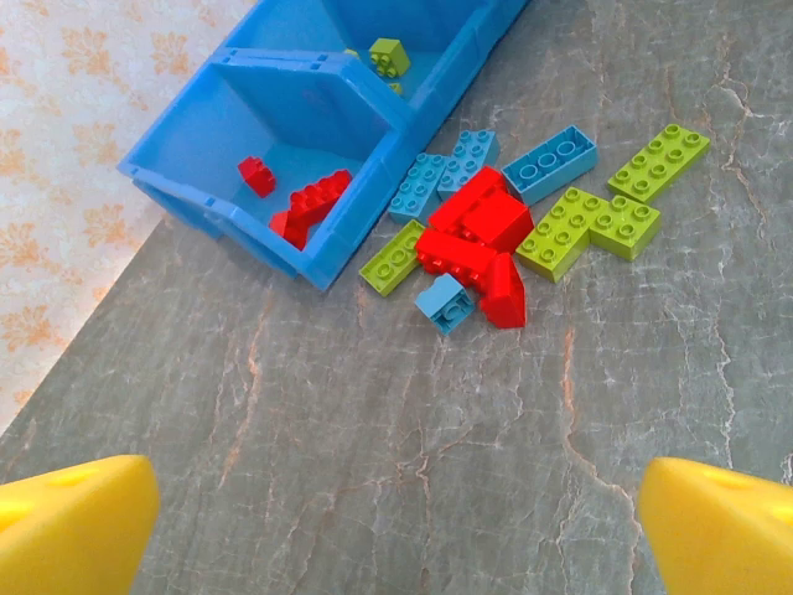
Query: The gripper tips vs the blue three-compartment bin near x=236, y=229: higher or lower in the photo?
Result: lower
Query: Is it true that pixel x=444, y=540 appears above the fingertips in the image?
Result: no
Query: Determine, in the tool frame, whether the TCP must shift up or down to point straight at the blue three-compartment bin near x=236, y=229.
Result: down
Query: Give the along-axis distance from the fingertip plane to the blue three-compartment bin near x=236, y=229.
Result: around 29.2 centimetres
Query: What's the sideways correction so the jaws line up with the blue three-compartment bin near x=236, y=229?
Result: left: 12.5 centimetres
